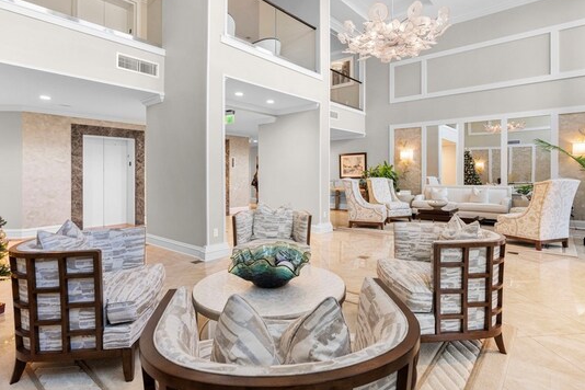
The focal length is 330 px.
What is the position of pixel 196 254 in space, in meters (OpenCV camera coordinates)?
(-1.34, 0.83, 4.66)

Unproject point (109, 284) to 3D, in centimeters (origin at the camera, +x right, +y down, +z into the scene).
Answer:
(-121, 59, 221)

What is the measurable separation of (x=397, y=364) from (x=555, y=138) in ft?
27.8

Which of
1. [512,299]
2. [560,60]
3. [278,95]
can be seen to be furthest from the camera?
[560,60]

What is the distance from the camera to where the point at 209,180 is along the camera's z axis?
4.52m

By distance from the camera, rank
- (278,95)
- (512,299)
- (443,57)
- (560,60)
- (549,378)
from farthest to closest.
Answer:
1. (443,57)
2. (560,60)
3. (278,95)
4. (512,299)
5. (549,378)

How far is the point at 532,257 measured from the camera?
4.62m

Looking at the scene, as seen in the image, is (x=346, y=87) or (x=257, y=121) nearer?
(x=257, y=121)

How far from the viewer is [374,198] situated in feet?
25.0

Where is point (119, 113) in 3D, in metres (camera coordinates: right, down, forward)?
(-3.42, -1.62, 6.53)

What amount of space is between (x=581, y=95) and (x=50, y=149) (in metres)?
10.7

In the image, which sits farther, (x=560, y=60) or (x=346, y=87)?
(x=346, y=87)

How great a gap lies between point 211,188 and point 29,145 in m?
4.11

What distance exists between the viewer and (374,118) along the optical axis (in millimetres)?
9744

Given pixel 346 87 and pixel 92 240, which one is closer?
pixel 92 240

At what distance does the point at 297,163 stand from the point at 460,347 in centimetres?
504

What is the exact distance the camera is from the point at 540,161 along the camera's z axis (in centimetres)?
730

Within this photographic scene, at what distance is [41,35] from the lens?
3.80 meters

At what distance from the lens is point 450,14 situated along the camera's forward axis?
805 cm

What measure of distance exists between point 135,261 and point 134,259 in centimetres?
2

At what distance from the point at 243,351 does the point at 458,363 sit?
1777mm

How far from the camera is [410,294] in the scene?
6.84ft

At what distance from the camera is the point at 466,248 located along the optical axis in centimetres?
203
